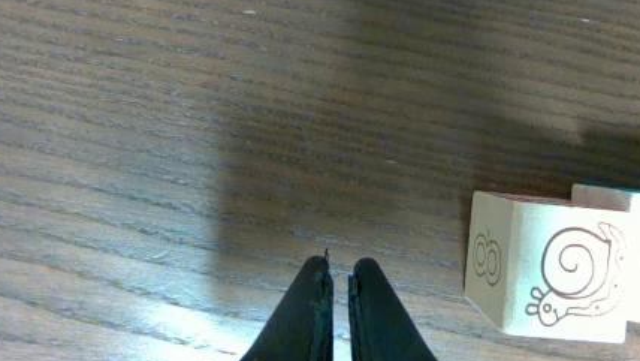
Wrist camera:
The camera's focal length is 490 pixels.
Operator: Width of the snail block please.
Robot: ~0.038 metres
